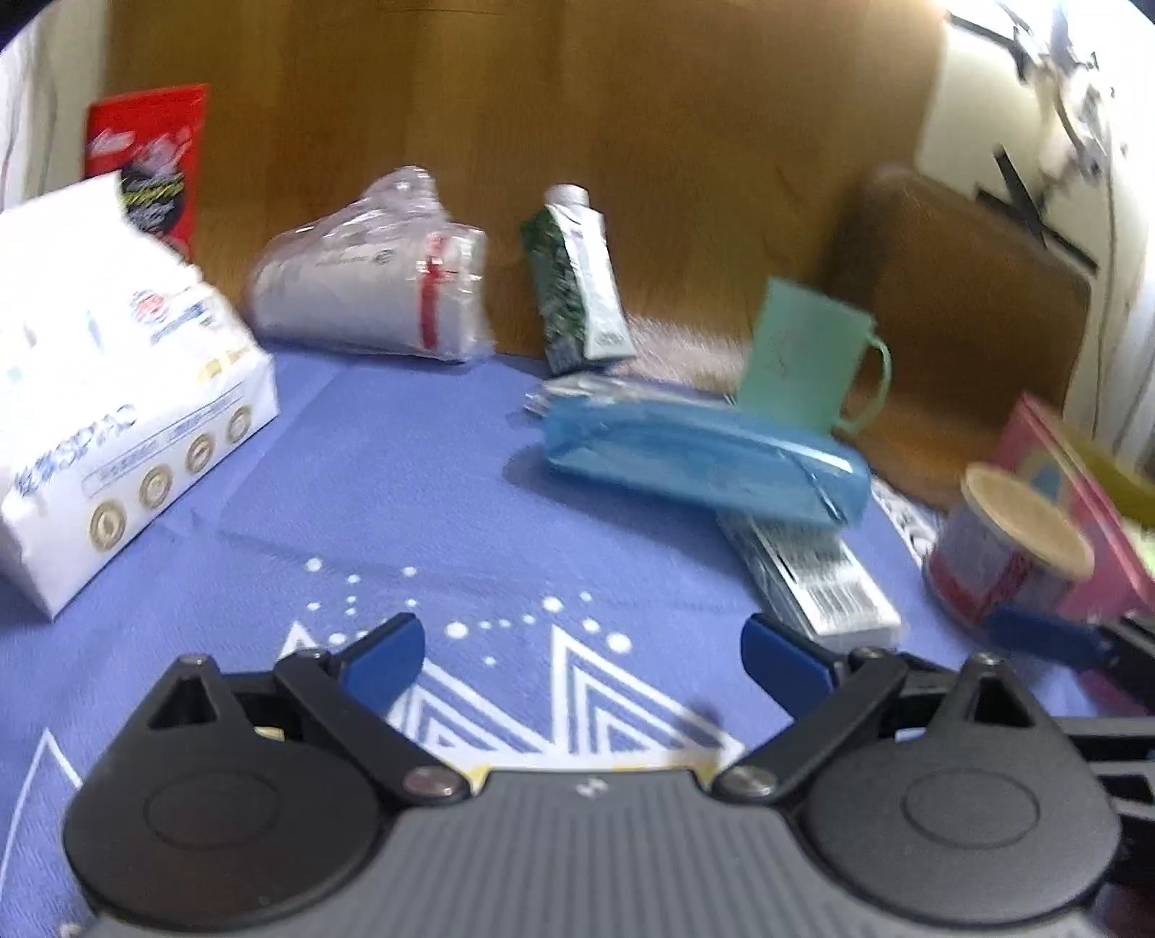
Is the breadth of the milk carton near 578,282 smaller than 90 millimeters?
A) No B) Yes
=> B
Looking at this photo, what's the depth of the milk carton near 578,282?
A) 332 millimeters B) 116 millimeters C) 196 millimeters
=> A
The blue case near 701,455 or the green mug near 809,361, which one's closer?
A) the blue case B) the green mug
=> A
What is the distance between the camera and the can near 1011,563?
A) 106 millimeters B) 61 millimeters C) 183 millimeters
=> C
